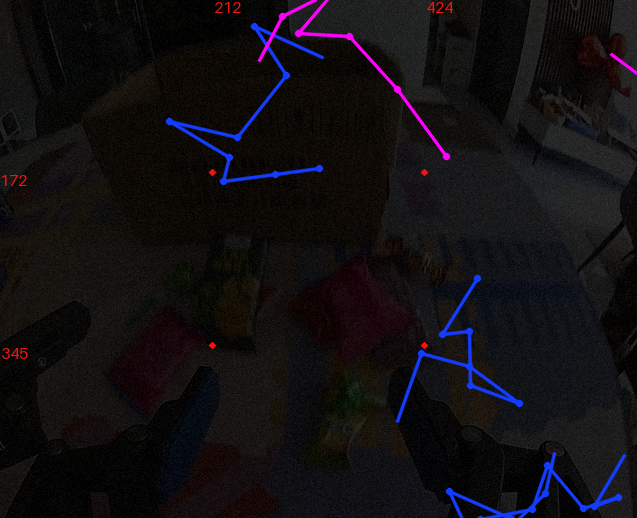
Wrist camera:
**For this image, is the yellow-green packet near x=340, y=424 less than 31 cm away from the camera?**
yes

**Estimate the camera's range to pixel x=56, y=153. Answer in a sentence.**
From the viewpoint of this photo, pixel x=56, y=153 is 49.2 cm away.

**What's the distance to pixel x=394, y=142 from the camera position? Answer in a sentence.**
Looking through the camera, pixel x=394, y=142 is about 19.0 cm away.

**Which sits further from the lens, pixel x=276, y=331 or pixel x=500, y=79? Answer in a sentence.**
Given pixel x=500, y=79 and pixel x=276, y=331, the farther one from the lens is pixel x=500, y=79.

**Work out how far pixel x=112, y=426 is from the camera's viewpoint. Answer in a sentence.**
The camera sees pixel x=112, y=426 at a depth of 16.4 cm.

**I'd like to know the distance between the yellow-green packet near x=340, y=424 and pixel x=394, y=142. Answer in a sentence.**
The distance of the yellow-green packet near x=340, y=424 from pixel x=394, y=142 is about 17.9 cm.

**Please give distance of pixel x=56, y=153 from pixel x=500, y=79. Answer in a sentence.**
The real-world distance between pixel x=56, y=153 and pixel x=500, y=79 is approximately 333.2 cm.

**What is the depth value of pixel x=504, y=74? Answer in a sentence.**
The distance from the camera to pixel x=504, y=74 comes out to 217.7 cm.

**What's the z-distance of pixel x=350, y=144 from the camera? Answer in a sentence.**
The photo places pixel x=350, y=144 at a depth of 19.0 cm.

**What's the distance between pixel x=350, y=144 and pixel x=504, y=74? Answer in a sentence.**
A string stretched from pixel x=350, y=144 to pixel x=504, y=74 would measure 314.7 cm.

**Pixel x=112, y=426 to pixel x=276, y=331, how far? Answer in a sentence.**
In the real scene, pixel x=112, y=426 and pixel x=276, y=331 are separated by 14.7 cm, point to point.

